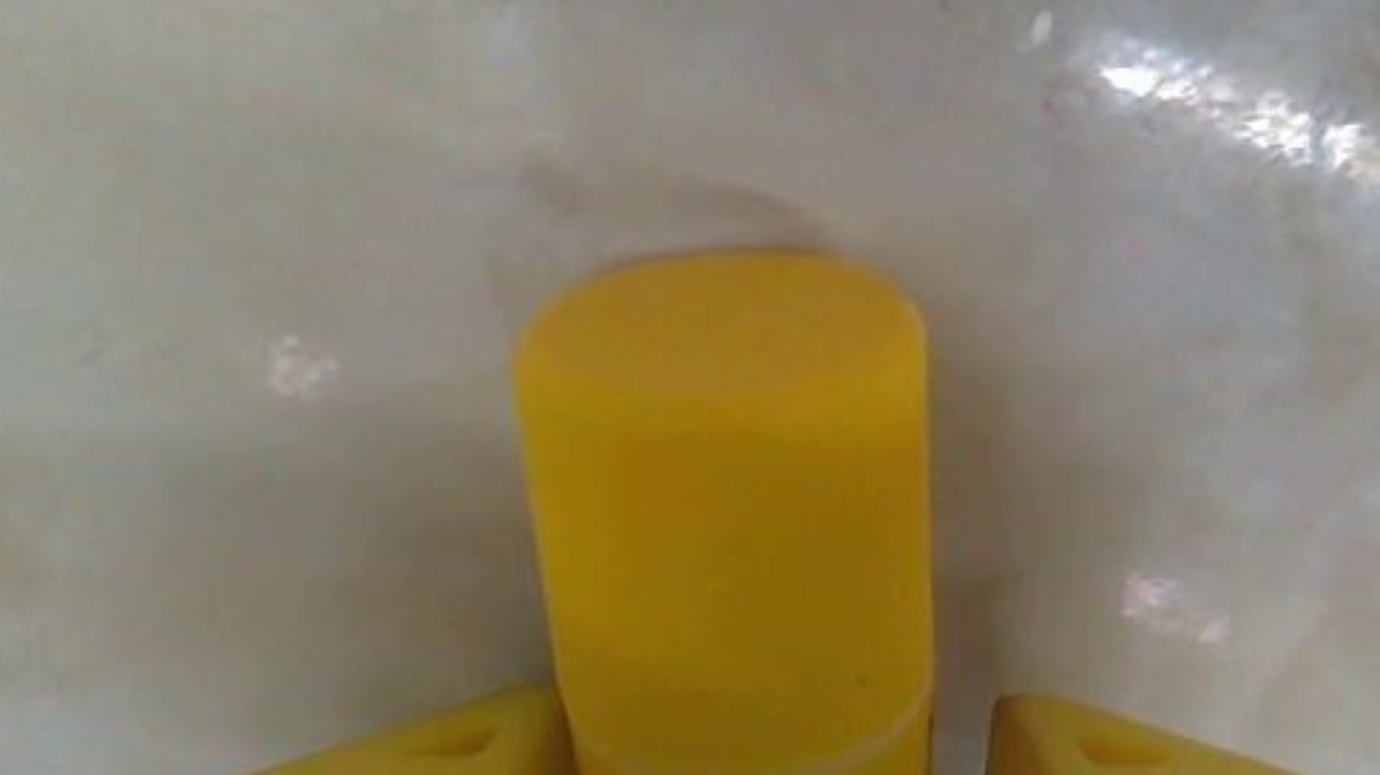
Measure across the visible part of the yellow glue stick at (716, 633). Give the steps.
Actual size ≈ 2.4 cm
Opposite edges: (552, 638), (930, 628)
Size in the image = √((930 − 552)² + (638 − 628)²) = 378 px
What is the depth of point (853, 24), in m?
0.075
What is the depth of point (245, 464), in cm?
8.5
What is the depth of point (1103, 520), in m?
0.091
